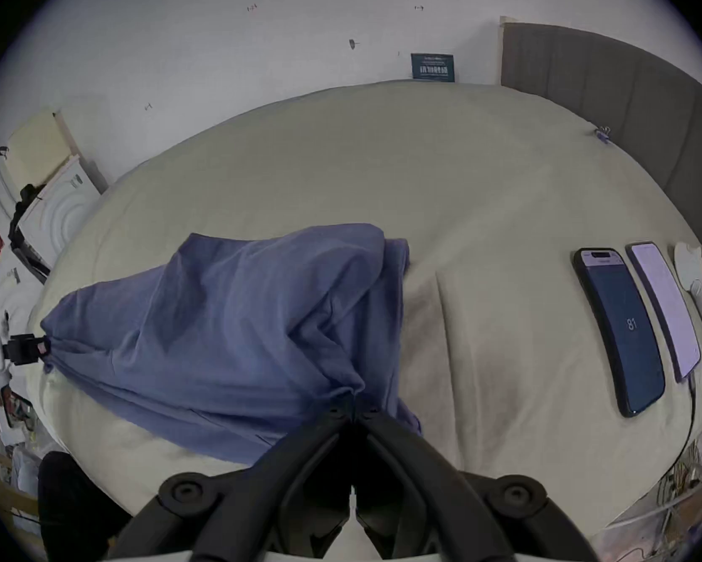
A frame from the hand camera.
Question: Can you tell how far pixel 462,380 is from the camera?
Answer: Looks like 0.121 metres.

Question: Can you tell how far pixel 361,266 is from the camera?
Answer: Looks like 0.132 metres.

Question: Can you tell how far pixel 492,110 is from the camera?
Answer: Looks like 0.345 metres.

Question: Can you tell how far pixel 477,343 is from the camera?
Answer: Looks like 0.131 metres.

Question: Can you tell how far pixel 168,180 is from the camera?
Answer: Looks like 0.417 metres.

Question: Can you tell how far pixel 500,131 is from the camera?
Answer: Looks like 0.278 metres.

